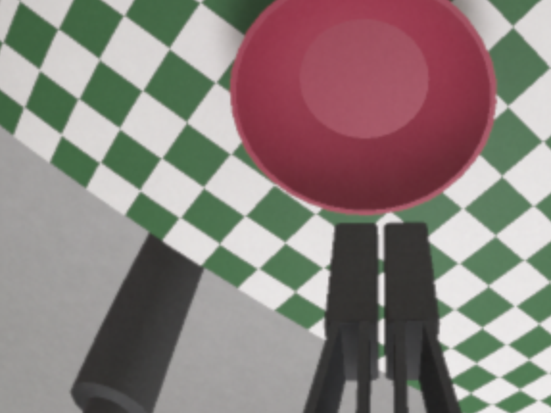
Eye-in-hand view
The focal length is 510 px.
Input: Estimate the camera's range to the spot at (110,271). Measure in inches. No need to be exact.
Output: It's about 66 inches away.
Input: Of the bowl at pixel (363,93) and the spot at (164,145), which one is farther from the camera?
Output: The spot at (164,145) is deeper.
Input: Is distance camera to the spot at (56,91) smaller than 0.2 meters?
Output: nope
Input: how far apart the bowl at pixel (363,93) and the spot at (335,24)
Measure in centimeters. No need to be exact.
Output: It comes to 4 centimeters.
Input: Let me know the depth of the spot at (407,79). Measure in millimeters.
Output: Around 253 millimeters.
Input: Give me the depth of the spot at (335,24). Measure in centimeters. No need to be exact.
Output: Somewhere near 24 centimeters.
